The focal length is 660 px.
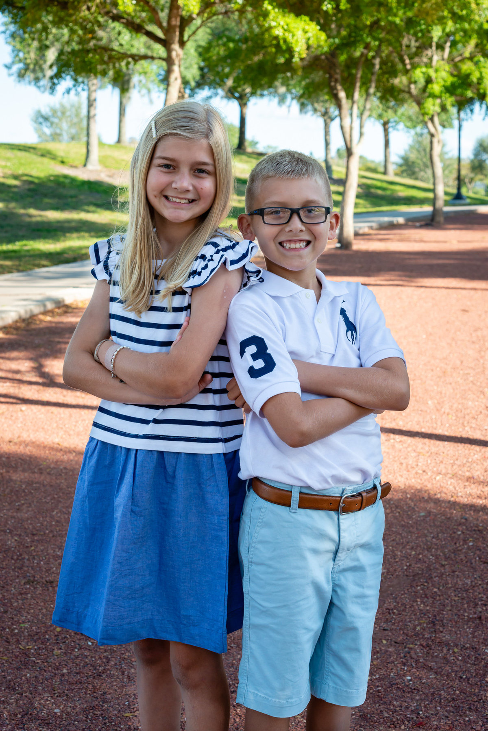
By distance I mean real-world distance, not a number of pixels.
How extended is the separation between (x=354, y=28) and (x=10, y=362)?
12.2 metres

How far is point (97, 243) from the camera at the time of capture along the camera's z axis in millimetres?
2080

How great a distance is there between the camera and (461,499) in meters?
4.17

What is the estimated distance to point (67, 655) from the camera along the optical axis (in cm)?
282

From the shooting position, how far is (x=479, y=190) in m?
70.4

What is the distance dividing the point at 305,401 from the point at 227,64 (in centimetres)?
1654

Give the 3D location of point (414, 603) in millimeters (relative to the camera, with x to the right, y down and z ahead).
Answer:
(820, 1142, 3168)

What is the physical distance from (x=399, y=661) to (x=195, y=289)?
190 centimetres

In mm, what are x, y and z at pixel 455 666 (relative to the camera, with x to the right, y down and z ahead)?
(864, 1230, 2697)

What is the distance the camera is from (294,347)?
184 centimetres

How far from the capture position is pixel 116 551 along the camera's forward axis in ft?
6.01

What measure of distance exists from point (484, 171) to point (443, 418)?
72821 millimetres

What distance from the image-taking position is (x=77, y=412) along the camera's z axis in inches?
226

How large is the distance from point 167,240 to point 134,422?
554 millimetres

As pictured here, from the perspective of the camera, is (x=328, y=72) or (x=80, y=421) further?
(x=328, y=72)

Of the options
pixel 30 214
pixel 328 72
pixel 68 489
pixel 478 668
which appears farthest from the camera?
pixel 30 214

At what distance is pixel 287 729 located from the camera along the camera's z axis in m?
1.80

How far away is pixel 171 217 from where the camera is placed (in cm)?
187

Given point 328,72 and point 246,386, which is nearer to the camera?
point 246,386

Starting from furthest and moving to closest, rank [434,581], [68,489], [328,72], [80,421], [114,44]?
[114,44] > [328,72] > [80,421] > [68,489] > [434,581]

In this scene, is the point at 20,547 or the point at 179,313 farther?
the point at 20,547

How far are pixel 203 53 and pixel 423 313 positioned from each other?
12.8m

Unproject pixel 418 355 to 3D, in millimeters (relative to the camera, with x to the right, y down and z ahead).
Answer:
(1970, -113, 7453)
